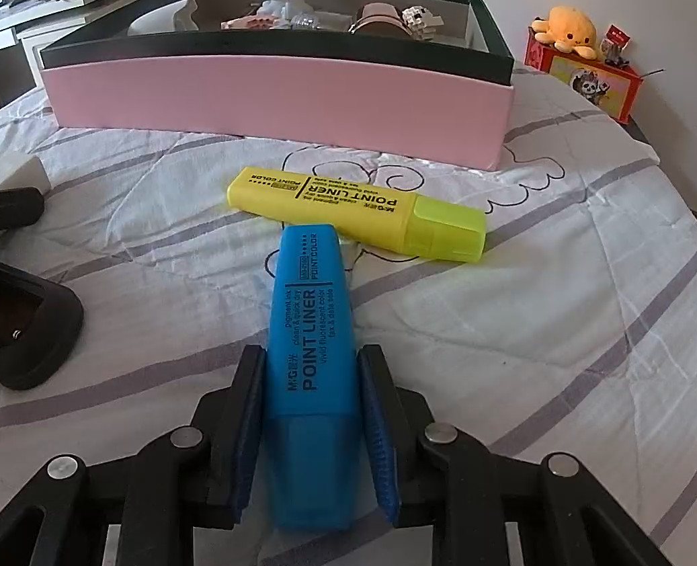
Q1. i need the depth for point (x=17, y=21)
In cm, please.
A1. It's 68.6cm away.

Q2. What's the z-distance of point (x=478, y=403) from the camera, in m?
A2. 0.113m, roughly.

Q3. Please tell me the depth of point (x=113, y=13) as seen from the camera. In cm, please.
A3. The depth is 23.0cm.

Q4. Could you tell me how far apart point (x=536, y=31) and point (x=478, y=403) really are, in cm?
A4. They're about 116.3cm apart.

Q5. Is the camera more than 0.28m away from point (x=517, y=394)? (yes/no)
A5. no

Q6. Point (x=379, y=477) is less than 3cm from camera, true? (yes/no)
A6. no

